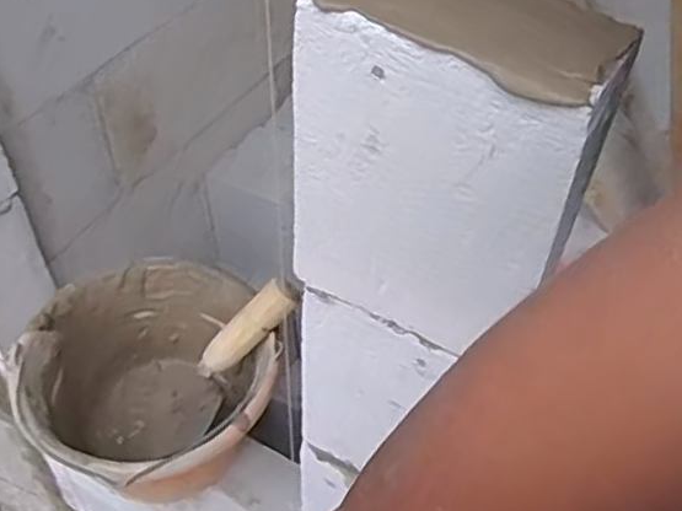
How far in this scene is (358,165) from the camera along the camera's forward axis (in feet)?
1.359

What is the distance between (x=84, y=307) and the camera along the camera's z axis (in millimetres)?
860

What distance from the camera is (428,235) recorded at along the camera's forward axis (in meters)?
0.422

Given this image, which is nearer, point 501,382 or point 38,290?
point 501,382

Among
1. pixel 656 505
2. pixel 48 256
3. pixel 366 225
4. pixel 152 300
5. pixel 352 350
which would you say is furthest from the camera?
pixel 48 256

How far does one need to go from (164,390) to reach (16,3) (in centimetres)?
44.9

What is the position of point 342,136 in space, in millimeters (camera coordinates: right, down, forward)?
(1, -62, 407)

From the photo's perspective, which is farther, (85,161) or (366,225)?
(85,161)

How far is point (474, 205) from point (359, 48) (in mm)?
96

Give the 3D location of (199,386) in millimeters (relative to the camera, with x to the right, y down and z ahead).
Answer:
(-157, 145, 869)

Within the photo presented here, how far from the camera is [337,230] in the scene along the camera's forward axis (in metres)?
0.457

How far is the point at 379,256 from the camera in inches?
17.88

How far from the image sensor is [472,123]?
1.177 feet

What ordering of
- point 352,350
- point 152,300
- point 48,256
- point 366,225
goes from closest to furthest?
point 366,225 → point 352,350 → point 152,300 → point 48,256

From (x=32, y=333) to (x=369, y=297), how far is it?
442 mm

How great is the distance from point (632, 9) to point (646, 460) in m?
1.136

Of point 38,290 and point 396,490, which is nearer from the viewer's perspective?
point 396,490

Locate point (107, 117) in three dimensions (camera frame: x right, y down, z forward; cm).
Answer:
(-30.7, -18.2, 102.9)

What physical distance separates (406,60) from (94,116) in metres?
0.746

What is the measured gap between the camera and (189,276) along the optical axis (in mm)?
851

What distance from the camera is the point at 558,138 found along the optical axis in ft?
1.108

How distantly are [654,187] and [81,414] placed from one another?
2.908 feet

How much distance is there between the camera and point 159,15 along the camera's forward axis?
106.2 cm
